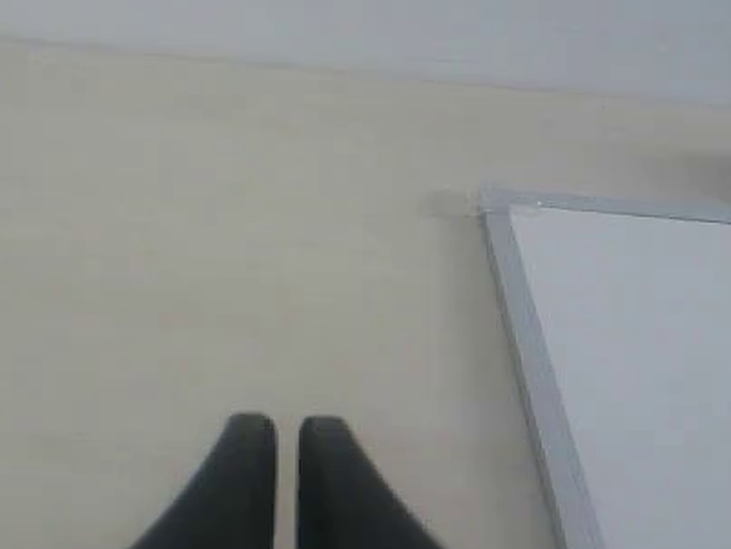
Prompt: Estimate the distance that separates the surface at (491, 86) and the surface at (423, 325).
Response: As the crow flies, the surface at (491, 86) to the surface at (423, 325) is 11.7 inches.

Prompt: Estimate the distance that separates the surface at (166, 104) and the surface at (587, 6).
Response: As the crow flies, the surface at (166, 104) to the surface at (587, 6) is 11.7 inches.

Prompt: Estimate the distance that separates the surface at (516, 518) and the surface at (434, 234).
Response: As the crow flies, the surface at (516, 518) to the surface at (434, 234) is 7.5 inches.

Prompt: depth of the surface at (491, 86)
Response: The surface at (491, 86) appears at a camera distance of 26.3 inches.

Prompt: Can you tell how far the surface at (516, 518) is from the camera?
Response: The surface at (516, 518) lies at roughly 13.4 inches from the camera.

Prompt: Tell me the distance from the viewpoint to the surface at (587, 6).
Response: From the viewpoint of this photo, the surface at (587, 6) is 25.1 inches away.

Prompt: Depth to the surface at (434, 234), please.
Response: The picture puts the surface at (434, 234) at a depth of 19.4 inches.

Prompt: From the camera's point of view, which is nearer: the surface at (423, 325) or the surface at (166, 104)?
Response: Looking at the surface at (423, 325) and the surface at (166, 104), what sits nearer the lens is the surface at (423, 325).

